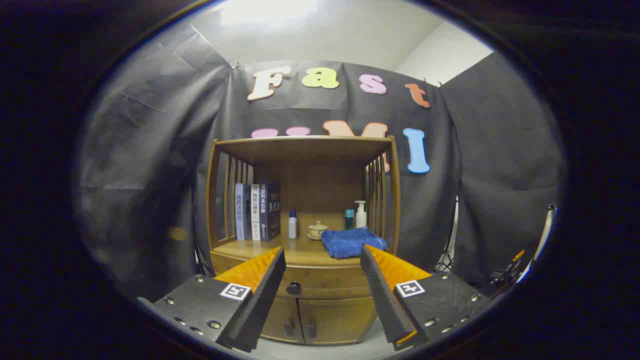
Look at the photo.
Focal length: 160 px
Operator: Distance of the point at (411, 200) from the lens? In cm, please.
Robot: 79.4 cm.
Operator: From this vantage point, how far off is the countertop at (295, 252)? In cm, please.
Robot: 47.1 cm.
Operator: How far does the camera sit from the white pump bottle at (360, 214)? In cm, please.
Robot: 65.4 cm.
Operator: Along the optical axis, what's the offset from the point at (372, 138) to the wooden cabinet at (300, 150)? In cm, please.
Robot: 9.5 cm.
Operator: What's the depth of the small white bottle at (292, 224) in this frame? In cm, please.
Robot: 63.9 cm.
